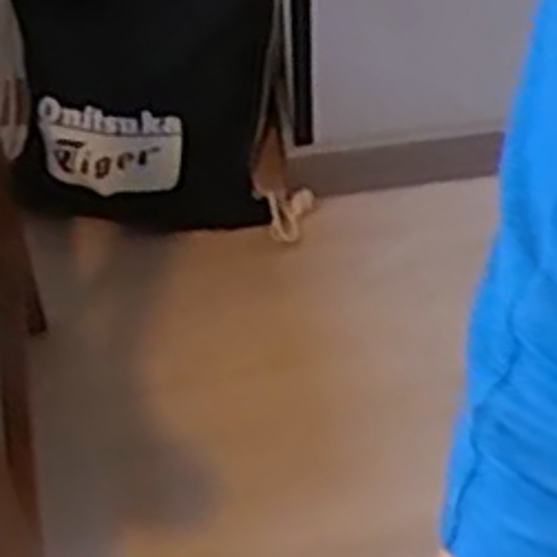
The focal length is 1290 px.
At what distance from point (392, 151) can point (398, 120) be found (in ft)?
0.109

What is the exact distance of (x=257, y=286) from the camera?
1122 millimetres

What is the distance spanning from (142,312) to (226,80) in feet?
0.709

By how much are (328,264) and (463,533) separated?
0.824 meters

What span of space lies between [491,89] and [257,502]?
1.427 feet

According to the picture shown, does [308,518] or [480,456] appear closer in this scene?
[480,456]

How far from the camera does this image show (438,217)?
3.862 feet

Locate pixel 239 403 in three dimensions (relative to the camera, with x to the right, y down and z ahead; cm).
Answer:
(-3.1, 10.1, 106.9)

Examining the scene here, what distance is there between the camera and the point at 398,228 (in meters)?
1.167

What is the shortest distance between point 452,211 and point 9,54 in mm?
421

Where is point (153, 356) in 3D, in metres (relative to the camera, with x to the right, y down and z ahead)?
(-0.104, 0.065, 1.087)

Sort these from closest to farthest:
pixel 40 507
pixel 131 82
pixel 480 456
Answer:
pixel 480 456
pixel 40 507
pixel 131 82

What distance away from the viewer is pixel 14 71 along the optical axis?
3.777ft

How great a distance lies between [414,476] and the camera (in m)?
1.023

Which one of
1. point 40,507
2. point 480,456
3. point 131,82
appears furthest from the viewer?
point 131,82

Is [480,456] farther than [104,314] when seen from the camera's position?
No

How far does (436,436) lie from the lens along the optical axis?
3.404 ft

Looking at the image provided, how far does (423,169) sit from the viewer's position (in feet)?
3.946

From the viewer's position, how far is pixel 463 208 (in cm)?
118.3

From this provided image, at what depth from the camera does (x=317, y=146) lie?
3.839ft

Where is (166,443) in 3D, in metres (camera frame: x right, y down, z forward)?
(-0.089, 0.131, 1.049)

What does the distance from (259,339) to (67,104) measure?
258 mm
